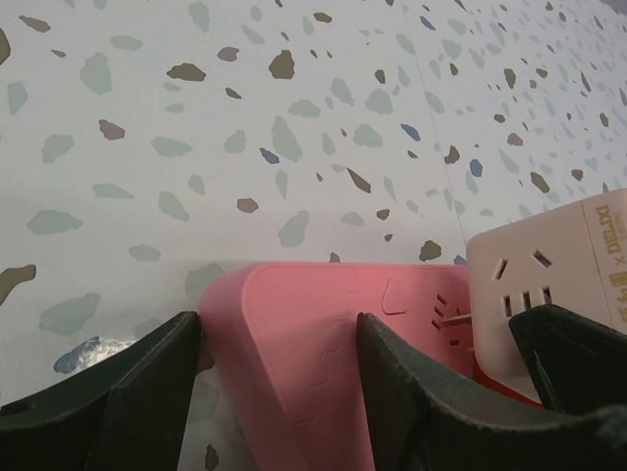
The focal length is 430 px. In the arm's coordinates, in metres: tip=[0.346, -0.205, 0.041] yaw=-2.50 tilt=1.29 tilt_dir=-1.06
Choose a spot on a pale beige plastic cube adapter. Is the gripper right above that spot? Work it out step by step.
Pale beige plastic cube adapter: pixel (571, 257)
Spot straight below the gripper: (277, 322)
Gap right in the image ≈ 0.073 m
Gap up in the image ≈ 0.014 m
Image right, in the arm's axes = (cos(yaw), sin(yaw)) = (cos(-2.50), sin(-2.50)) = (-0.801, -0.598)
Image up, in the arm's axes = (-sin(yaw), cos(yaw)) = (0.598, -0.801)
Move = gap right × image right + gap up × image up = 0.073 × (-0.801, -0.598) + 0.014 × (0.598, -0.801) = (-0.050, -0.055) m
Target = tip + move = (0.346, -0.205) + (-0.050, -0.055) = (0.296, -0.260) m
Distance to move = √((-0.050)² + (-0.055)²) = 0.074 m
Lined up (within 0.02 m)? 0.074 ≥ 0.02, so no
